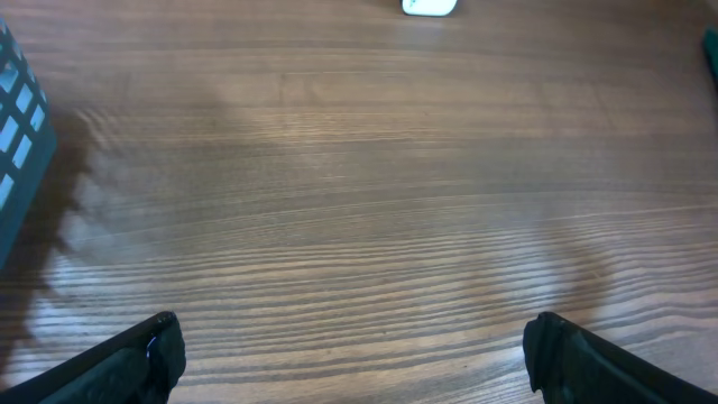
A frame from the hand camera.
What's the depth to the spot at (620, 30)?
66.1 cm

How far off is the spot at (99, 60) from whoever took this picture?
40.1 cm

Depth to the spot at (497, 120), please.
48.6 cm

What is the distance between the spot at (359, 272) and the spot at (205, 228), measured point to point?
15.0 cm

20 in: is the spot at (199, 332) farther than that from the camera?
no

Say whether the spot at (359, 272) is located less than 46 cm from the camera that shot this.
yes

